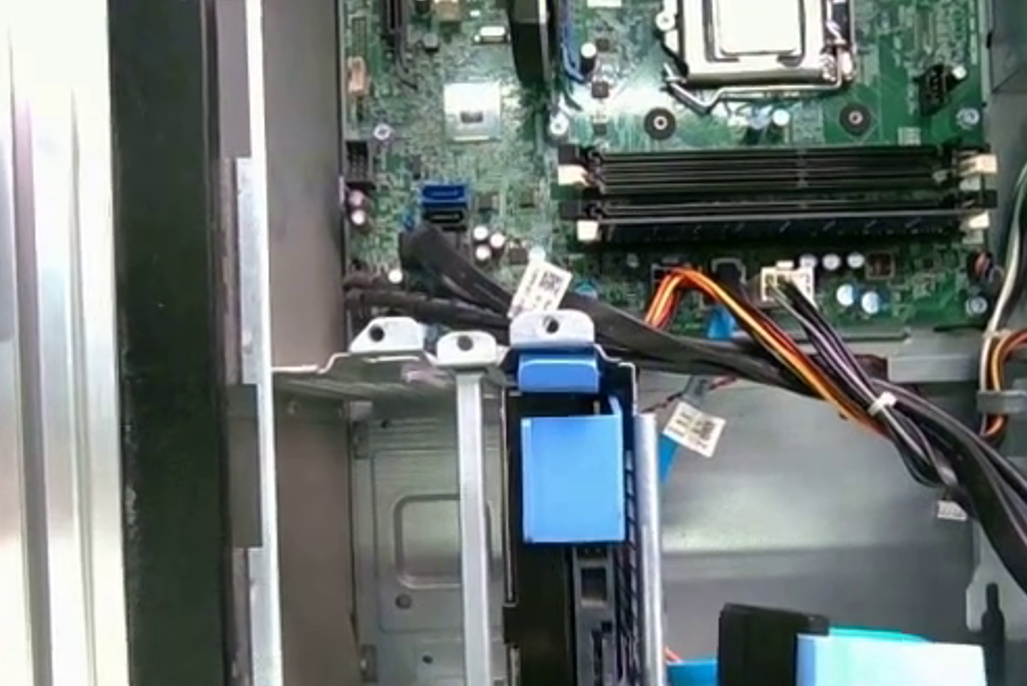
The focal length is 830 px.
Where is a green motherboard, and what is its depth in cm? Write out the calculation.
Pixel: (436, 103)
Endpoints: (342, 124), (982, 124)
Apparent size = 982 - 342 = 640 px
Physical size ≈ 24.2 cm
Depth = focal length * physical size / apparent size = 830 * 24.2 / 640 = 31.4 cm
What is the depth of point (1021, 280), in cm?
30.7
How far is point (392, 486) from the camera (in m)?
0.32
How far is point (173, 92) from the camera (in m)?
0.15
